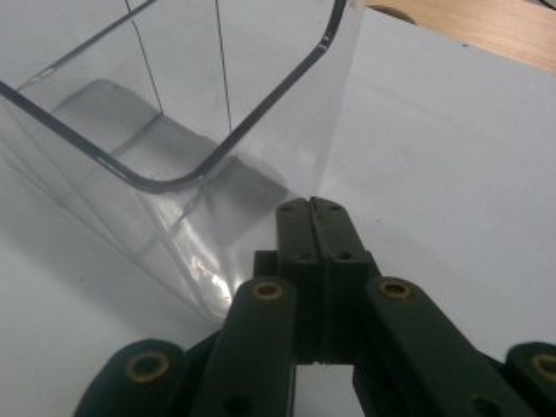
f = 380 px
the spot at pixel column 92, row 138 depth (from camera)	16.8 cm
the spot at pixel column 341, row 376 depth from viewpoint	12.1 cm
sensor-to-spot at pixel column 75, row 350 distance	12.3 cm
larger camera distance the spot at pixel column 89, row 297 or the spot at pixel column 334, row 219	the spot at pixel column 89, row 297
distance from camera to the spot at pixel column 364, row 179	16.0 cm
distance from camera to the spot at pixel column 456, row 261	14.3 cm
distance the spot at pixel column 75, row 350 to the spot at pixel column 364, row 179	12.4 cm
